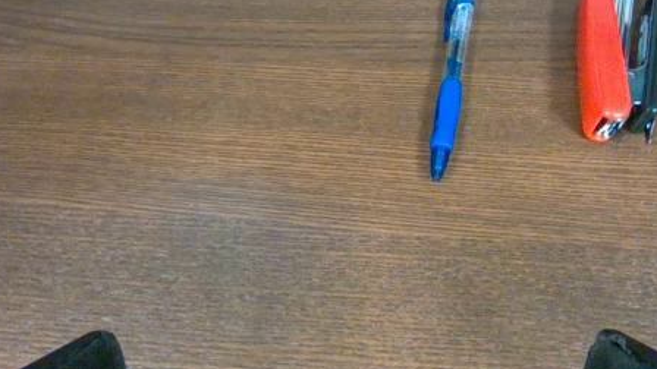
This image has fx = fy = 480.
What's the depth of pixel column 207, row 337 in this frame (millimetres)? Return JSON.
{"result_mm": 204}
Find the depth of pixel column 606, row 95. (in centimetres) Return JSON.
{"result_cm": 21.2}
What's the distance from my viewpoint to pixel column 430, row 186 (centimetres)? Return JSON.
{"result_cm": 22.4}
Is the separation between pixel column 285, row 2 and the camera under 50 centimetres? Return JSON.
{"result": true}
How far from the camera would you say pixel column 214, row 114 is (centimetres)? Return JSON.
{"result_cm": 25.8}
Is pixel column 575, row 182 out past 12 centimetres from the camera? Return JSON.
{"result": true}
